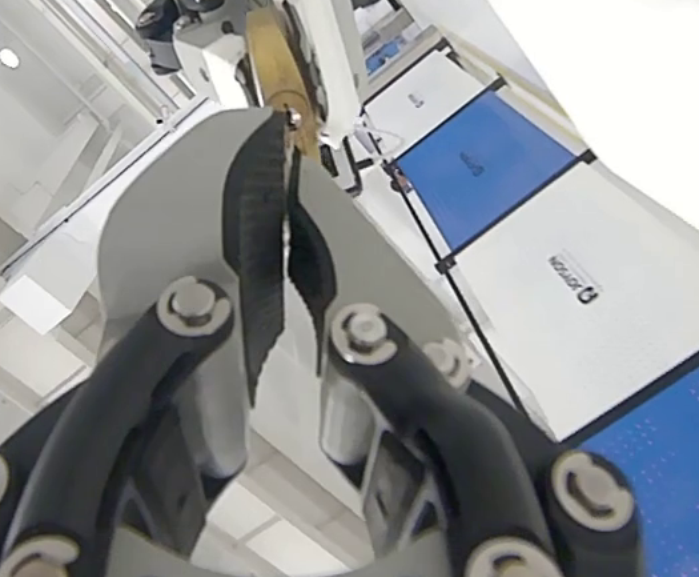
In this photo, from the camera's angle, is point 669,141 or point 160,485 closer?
point 160,485

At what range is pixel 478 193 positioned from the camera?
12.444 ft

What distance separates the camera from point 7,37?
185.57 inches

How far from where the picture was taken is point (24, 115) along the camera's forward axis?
4.825m

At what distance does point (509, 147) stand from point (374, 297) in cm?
401.3

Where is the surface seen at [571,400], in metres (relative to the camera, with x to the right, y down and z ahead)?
(0.857, 0.423, 2.645)

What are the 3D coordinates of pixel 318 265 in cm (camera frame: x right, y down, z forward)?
(-0.5, -0.4, 10.5)

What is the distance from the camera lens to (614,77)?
48.8 centimetres

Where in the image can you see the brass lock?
(285,80)

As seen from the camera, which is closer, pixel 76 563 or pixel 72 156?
pixel 76 563

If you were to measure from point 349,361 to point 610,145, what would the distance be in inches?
24.92

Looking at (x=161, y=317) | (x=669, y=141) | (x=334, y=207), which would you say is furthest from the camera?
(x=669, y=141)

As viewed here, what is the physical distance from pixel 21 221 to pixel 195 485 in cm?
569.1

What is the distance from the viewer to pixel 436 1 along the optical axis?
14.293 ft

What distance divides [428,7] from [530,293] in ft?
8.934

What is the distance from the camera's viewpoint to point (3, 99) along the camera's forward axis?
15.388 ft

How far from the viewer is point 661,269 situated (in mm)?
2759

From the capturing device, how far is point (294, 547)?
5.264 metres
